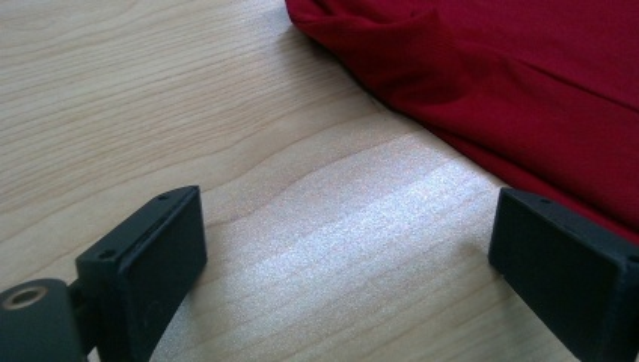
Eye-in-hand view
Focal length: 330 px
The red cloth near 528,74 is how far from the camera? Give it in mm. ~119mm
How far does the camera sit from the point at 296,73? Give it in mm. ~134mm
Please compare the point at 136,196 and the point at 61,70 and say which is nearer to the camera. the point at 136,196
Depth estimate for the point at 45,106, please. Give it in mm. ~126mm
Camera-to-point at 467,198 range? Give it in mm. ~108mm
